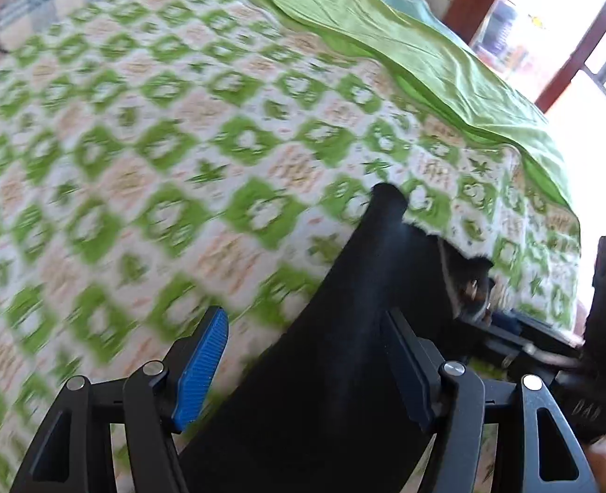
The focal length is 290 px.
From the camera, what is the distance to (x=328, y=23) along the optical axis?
28.0 cm

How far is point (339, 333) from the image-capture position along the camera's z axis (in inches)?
5.60

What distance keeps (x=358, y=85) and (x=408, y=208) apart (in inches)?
5.07

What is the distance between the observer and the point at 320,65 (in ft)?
0.764

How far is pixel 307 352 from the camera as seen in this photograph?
14.0cm

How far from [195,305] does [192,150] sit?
103mm

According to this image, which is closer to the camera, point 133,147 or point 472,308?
point 472,308

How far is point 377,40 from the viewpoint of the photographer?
0.275 m

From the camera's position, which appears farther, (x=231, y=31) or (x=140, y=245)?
(x=231, y=31)

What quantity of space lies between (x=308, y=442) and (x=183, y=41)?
0.331m

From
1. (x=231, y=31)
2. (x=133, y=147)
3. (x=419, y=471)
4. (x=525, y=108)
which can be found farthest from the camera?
(x=525, y=108)

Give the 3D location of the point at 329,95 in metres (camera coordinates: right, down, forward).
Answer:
(0.022, -0.127, 0.219)

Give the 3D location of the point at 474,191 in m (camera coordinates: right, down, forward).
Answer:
(0.144, -0.045, 0.208)

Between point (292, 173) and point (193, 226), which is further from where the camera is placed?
point (292, 173)

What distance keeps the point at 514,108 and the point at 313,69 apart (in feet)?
1.038

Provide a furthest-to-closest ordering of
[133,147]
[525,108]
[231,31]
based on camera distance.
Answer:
[525,108]
[231,31]
[133,147]

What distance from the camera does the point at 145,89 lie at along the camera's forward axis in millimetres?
184

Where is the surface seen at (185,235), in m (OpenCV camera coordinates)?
(-0.069, -0.006, 0.158)

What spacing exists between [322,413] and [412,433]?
0.057 meters

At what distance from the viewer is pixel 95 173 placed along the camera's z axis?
160mm

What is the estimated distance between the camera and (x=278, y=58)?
0.226m

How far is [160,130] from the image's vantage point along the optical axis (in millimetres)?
178

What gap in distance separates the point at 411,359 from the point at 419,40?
44.8 cm
